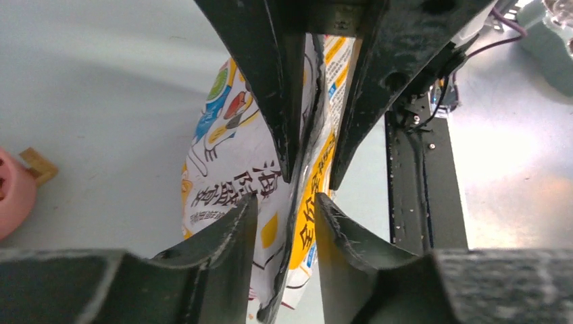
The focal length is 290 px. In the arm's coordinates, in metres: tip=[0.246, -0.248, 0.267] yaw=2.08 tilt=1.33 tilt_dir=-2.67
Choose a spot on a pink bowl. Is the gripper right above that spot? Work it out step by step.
Pink bowl: at (18, 188)
Going straight down, the gripper lands at: (280, 213)
Error right in the image ≈ -0.282 m
Error up in the image ≈ 0.071 m
Image right, in the arm's axes = (cos(yaw), sin(yaw)) = (cos(2.08), sin(2.08)) = (-0.487, 0.873)
Image up, in the arm's axes = (-sin(yaw), cos(yaw)) = (-0.873, -0.487)
Move = error right × image right + error up × image up = -0.282 × (-0.487, 0.873) + 0.071 × (-0.873, -0.487) = (0.075, -0.281) m
New position = tip + move = (0.246, -0.248) + (0.075, -0.281) = (0.321, -0.529) m
Length of the move = √(0.075² + (-0.281)²) = 0.291 m
Lined up (within 0.02 m)? 0.291 ≥ 0.02, so no
